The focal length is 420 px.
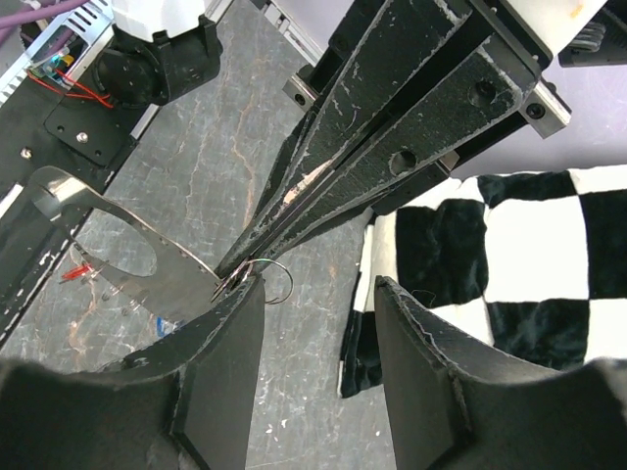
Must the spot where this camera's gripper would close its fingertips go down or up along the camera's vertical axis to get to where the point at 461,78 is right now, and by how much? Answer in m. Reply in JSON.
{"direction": "up", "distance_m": 0.064}

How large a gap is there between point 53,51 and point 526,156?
74.4cm

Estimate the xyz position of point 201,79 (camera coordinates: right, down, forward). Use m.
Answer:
(-0.107, -0.149, 0.407)

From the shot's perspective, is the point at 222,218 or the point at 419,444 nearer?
the point at 419,444

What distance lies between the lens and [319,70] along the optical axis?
7.49 inches

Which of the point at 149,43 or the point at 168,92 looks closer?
the point at 149,43

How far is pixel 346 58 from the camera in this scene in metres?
0.159

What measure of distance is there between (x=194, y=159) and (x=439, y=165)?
1.369ft

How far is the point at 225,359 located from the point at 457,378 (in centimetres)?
4.7

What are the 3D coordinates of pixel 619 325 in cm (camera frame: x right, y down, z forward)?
(40.8, 12.1, 55.0)

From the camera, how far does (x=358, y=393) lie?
66.6 cm

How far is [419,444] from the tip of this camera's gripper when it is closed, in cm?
7.6

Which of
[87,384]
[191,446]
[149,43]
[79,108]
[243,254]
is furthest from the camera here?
[79,108]

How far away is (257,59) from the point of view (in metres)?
0.600

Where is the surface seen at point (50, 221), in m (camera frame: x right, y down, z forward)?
(-0.261, -0.013, 0.423)

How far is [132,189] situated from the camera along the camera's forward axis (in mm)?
481

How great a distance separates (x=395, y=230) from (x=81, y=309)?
0.429 m

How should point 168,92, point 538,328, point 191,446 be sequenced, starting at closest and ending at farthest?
point 191,446 < point 168,92 < point 538,328

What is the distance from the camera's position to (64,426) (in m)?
0.040

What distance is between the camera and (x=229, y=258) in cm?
15.9

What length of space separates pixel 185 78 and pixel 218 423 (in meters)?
0.367

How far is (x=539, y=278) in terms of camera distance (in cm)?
57.5

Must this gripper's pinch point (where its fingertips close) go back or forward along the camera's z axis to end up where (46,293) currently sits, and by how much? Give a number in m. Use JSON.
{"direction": "forward", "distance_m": 0.272}

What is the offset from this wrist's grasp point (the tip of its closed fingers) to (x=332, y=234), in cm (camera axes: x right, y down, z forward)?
(2.9, -1.8, 51.9)

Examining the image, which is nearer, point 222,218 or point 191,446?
point 191,446

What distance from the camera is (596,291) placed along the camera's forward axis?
552mm

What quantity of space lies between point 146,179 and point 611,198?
0.618 m
